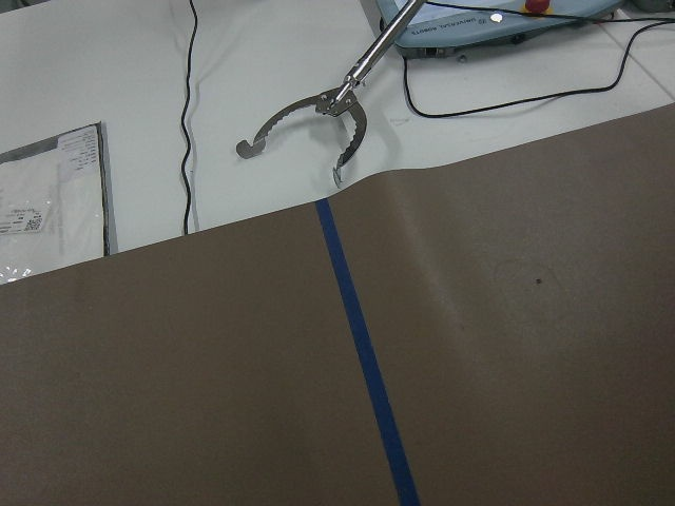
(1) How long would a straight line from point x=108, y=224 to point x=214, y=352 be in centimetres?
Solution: 28.9
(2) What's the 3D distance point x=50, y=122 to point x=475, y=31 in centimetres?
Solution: 55.9
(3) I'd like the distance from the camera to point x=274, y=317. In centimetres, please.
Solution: 33.1
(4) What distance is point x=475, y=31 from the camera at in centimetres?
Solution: 59.0
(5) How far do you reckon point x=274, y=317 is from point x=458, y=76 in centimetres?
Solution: 42.0
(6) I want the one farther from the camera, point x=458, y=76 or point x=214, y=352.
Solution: point x=458, y=76
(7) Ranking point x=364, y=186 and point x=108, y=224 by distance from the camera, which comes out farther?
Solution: point x=108, y=224
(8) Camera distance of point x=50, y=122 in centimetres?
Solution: 65.0
